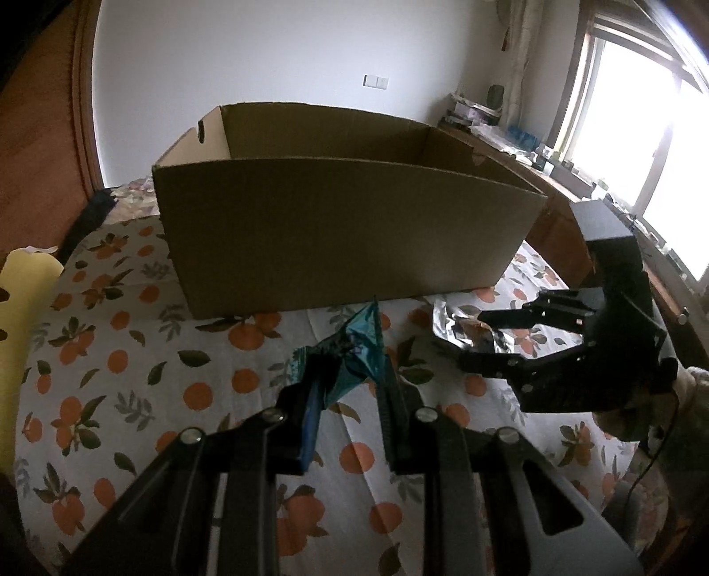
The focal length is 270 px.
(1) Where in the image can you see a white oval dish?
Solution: Not found
(2) Distance, the point at 394,356 to the point at 512,360? (Unit: centimeters)
Solution: 8.8cm
(3) Give a pixel on a teal wrapped snack, and its distance along the optical axis in centimeters.
Solution: 355,355, 10.4cm
